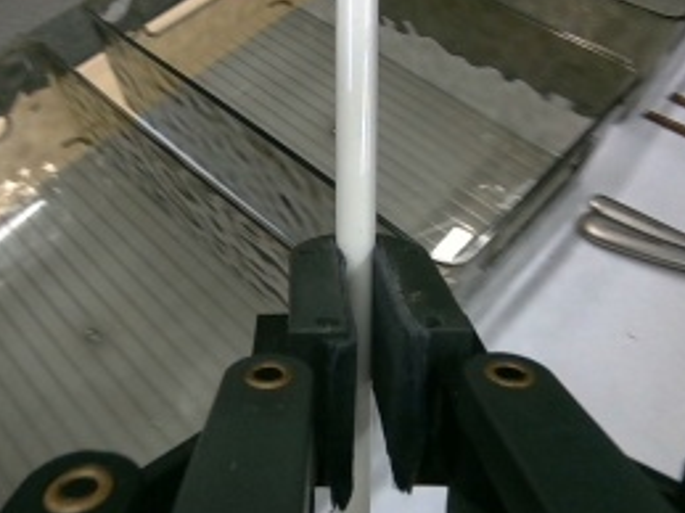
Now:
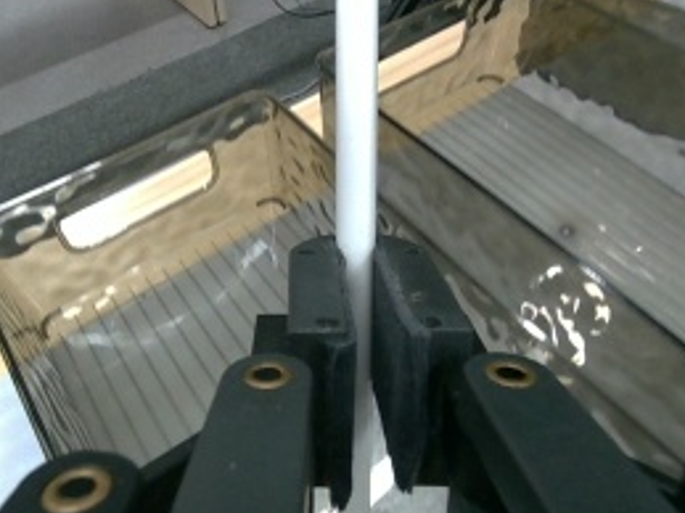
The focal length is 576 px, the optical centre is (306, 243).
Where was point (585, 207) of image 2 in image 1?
hidden
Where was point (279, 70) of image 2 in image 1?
hidden
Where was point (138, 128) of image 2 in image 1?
hidden
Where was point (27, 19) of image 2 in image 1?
out of view
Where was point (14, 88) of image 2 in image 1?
out of view
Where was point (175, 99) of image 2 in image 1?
hidden
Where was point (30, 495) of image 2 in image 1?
on the gripper
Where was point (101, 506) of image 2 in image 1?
on the gripper
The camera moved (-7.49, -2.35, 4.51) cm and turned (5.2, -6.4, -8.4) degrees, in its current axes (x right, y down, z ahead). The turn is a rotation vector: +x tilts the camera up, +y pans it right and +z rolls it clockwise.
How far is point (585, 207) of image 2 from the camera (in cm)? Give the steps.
Match in image 1: hidden, so can't triangulate
Estimated depth: about 32.4 cm
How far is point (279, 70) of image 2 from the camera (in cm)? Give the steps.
Match in image 1: hidden, so can't triangulate
Estimated depth: about 158.0 cm
